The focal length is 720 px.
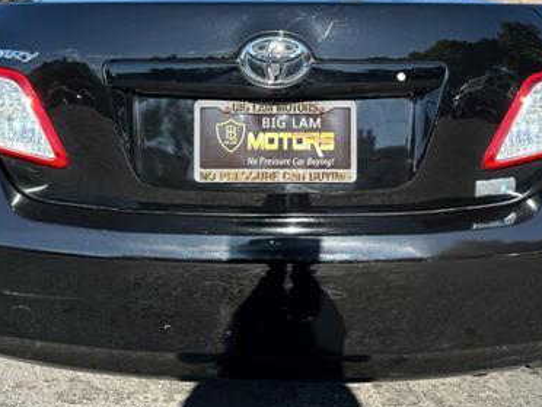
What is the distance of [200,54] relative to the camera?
1618 mm

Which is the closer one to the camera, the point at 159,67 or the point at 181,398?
the point at 159,67

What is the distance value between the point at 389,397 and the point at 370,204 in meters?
0.98

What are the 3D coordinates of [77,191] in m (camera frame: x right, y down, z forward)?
(-0.46, -0.03, 1.73)

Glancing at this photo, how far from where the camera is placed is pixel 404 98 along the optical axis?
1663mm

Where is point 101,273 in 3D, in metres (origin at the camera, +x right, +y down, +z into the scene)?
(-0.39, 0.16, 1.67)

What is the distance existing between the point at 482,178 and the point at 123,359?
97 centimetres

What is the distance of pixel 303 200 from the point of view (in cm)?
171

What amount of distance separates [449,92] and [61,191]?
0.95 metres

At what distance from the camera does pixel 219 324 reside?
1709 mm

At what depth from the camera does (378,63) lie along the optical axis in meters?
1.63

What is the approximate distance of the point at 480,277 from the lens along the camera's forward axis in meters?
1.68

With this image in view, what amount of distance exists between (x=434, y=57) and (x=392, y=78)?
0.11 m

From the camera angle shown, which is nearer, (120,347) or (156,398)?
(120,347)

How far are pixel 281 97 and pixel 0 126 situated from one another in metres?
0.69

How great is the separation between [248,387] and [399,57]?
1348 mm

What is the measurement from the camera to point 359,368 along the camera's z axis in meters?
1.77

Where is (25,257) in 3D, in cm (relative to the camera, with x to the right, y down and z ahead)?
(-57, 12, 170)

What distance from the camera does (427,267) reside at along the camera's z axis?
1.66 m

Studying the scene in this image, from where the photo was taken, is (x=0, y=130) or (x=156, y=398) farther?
(x=156, y=398)

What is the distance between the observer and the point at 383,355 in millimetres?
1755
